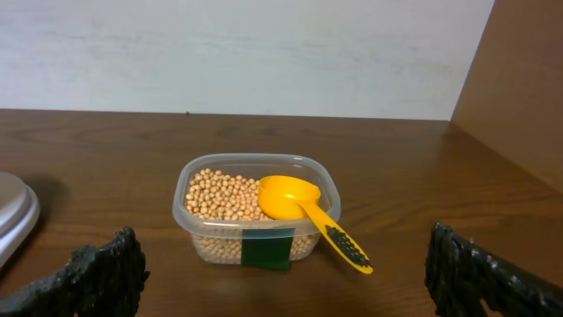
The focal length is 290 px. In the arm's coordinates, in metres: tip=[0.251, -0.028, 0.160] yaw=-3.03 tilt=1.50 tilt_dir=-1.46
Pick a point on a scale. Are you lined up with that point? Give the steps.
Scale: at (18, 198)
Going straight down, the gripper lands: below the picture
Gap right in the picture ≈ -0.259 m
Gap up in the picture ≈ 0.165 m
Picture right, in the arm's axes = (cos(yaw), sin(yaw)) = (cos(-3.03), sin(-3.03)) = (-0.994, -0.111)
Picture up, in the arm's axes = (-sin(yaw), cos(yaw)) = (0.111, -0.994)
Move = gap right * picture right + gap up * picture up = -0.259 * (-0.994, -0.111) + 0.165 * (0.111, -0.994) = (0.276, -0.135) m
New position = tip + move = (0.251, -0.028) + (0.276, -0.135) = (0.527, -0.163) m
Distance to move = sqrt(0.276^2 + (-0.135)^2) = 0.307 m
Lined up (within 0.02 m)? 0.307 >= 0.02, so no
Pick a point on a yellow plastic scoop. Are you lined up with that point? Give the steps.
Yellow plastic scoop: at (288, 195)
Going straight down, the gripper lands: below the picture
Gap right in the picture ≈ 0.015 m
Gap up in the picture ≈ 0.168 m
Picture right, in the arm's axes = (cos(yaw), sin(yaw)) = (cos(-3.03), sin(-3.03)) = (-0.994, -0.111)
Picture up, in the arm's axes = (-sin(yaw), cos(yaw)) = (0.111, -0.994)
Move = gap right * picture right + gap up * picture up = 0.015 * (-0.994, -0.111) + 0.168 * (0.111, -0.994) = (0.004, -0.169) m
New position = tip + move = (0.251, -0.028) + (0.004, -0.169) = (0.255, -0.197) m
Distance to move = sqrt(0.004^2 + (-0.169)^2) = 0.169 m
Lined up (within 0.02 m)? 0.169 >= 0.02, so no
